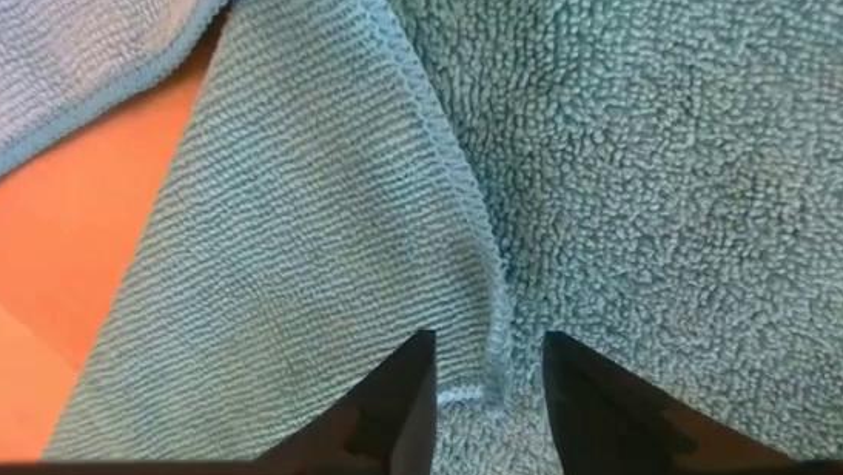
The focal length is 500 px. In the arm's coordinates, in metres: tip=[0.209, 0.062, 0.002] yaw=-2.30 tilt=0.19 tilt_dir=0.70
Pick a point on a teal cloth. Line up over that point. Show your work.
Teal cloth: pixel (689, 216)
Spot straight below the gripper: (501, 349)
Gap right in the picture ≈ 0.038 m
Gap up in the picture ≈ 0.029 m
Picture right, in the arm's axes = (cos(yaw), sin(yaw)) = (cos(-2.30), sin(-2.30)) = (-0.666, -0.746)
Picture up, in the arm's axes = (-sin(yaw), cos(yaw)) = (0.746, -0.666)
Move = gap right · picture right + gap up · picture up = 0.038 · (-0.666, -0.746) + 0.029 · (0.746, -0.666) = (-0.004, -0.048) m
Goal = tip + move = (0.209, 0.062) + (-0.004, -0.048) = (0.205, 0.014) m
Distance to move = √((-0.004)² + (-0.048)²) = 0.048 m
Lined up to begin with (within 0.02 m)? 0.048 ≥ 0.02, so no
